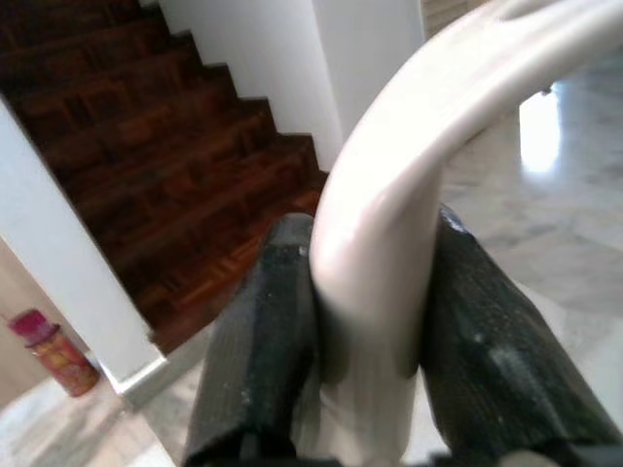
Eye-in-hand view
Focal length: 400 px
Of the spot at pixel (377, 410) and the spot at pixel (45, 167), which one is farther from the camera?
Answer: the spot at pixel (45, 167)
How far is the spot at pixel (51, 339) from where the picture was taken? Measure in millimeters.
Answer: approximately 1089 millimeters
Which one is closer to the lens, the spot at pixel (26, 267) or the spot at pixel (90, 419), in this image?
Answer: the spot at pixel (26, 267)
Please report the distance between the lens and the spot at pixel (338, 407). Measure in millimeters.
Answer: approximately 78 millimeters
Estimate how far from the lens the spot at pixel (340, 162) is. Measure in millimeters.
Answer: approximately 66 millimeters
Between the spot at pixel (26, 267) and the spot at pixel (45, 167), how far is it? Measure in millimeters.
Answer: approximately 220 millimeters
